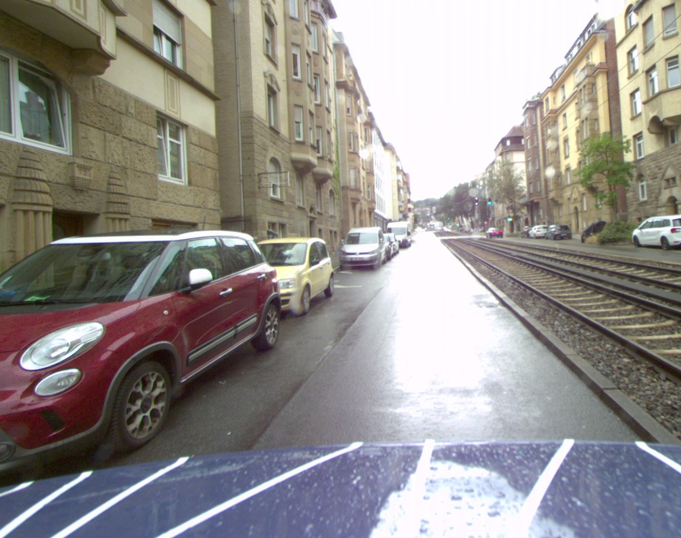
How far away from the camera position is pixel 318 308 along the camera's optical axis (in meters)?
10.1

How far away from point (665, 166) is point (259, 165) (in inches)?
1008

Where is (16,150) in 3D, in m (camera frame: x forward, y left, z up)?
(8.34, 5.37, 2.10)

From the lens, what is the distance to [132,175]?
10.7m

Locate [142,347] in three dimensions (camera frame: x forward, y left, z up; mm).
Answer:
(3651, 1452, -577)

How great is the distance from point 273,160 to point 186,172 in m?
7.06

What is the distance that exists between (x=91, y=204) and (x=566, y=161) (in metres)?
46.2

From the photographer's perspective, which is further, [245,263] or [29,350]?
[245,263]

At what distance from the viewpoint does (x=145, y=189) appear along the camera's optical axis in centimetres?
1115

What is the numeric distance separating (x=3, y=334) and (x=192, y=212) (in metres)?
9.85

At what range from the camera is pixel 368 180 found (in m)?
47.0

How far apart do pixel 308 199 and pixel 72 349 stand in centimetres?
2124

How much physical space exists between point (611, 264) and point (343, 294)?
10.2 metres

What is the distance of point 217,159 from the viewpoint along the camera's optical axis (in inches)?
687

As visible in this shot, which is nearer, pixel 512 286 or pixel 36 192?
pixel 36 192

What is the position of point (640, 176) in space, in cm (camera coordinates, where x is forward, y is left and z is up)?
(2675, -2280, 690)

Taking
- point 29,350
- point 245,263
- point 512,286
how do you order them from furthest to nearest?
1. point 512,286
2. point 245,263
3. point 29,350

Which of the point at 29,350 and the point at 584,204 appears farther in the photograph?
the point at 584,204

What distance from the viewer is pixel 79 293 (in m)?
5.28

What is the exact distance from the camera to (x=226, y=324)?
16.1ft

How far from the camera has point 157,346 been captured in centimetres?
376

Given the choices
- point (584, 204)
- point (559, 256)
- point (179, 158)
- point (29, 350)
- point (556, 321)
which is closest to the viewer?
point (29, 350)

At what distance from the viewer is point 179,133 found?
41.9 feet
